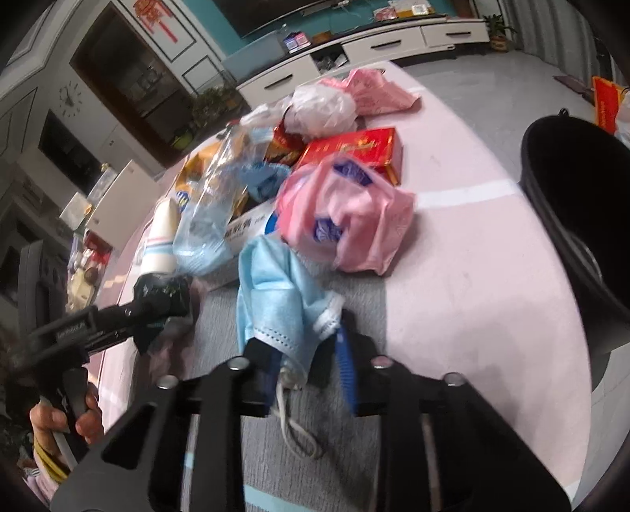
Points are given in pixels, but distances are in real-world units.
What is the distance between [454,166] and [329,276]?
0.443 feet

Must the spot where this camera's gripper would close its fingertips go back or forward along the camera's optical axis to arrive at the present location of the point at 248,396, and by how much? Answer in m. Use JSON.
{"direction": "back", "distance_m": 0.062}

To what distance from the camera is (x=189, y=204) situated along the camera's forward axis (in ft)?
0.560

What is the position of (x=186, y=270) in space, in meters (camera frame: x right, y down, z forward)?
(-0.098, 0.011, 0.172)

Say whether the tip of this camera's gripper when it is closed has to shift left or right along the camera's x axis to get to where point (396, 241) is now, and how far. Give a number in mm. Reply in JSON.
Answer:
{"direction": "right", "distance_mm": 45}

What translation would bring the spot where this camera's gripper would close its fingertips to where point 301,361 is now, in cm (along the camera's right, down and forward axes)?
(-0.6, 1.2, -2.5)

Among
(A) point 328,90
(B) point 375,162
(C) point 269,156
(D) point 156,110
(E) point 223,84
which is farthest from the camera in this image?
(D) point 156,110

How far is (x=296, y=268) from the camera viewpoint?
0.377 feet

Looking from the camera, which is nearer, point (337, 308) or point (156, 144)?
point (337, 308)

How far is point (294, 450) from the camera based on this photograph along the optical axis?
109mm

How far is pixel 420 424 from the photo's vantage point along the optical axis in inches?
1.93

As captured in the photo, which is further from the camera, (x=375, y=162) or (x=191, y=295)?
(x=191, y=295)

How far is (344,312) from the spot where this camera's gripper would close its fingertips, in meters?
0.025

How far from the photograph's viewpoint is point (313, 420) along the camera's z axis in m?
0.116

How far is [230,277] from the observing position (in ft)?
0.657

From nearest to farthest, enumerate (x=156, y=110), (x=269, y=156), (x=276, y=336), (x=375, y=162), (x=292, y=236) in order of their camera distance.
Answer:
(x=276, y=336) < (x=292, y=236) < (x=375, y=162) < (x=269, y=156) < (x=156, y=110)

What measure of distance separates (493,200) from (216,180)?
20.0cm

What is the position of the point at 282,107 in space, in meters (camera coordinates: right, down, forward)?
(-0.030, -0.151, 0.213)

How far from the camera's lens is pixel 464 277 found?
4.76 inches

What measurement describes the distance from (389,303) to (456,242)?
5.8cm

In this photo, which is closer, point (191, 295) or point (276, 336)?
point (276, 336)

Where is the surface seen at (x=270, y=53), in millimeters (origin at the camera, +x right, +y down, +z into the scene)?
(-306, -1503, 1313)

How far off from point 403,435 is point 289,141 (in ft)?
0.867

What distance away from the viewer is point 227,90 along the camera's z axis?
61.90 inches

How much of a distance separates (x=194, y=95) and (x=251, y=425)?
249.4 cm

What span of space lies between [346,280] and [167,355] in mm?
191

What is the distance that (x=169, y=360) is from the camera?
0.632 ft
